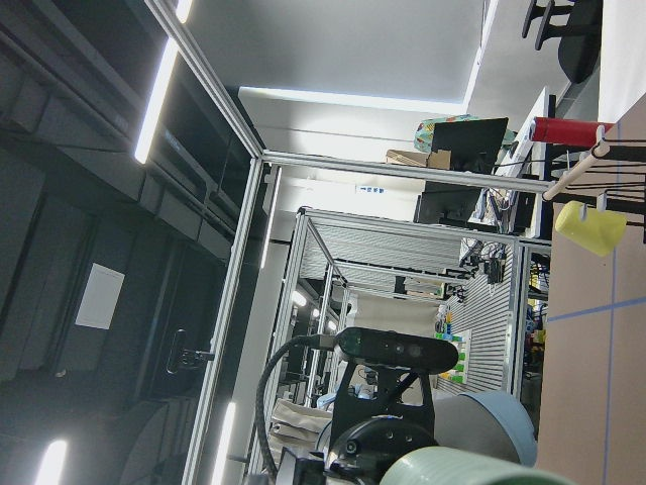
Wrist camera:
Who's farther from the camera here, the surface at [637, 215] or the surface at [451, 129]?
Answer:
The surface at [451, 129].
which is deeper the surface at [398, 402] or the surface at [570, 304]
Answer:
The surface at [570, 304].
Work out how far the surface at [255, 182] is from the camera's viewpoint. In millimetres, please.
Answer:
About 1468 mm.
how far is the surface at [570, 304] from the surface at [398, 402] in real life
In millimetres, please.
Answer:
About 962 mm.
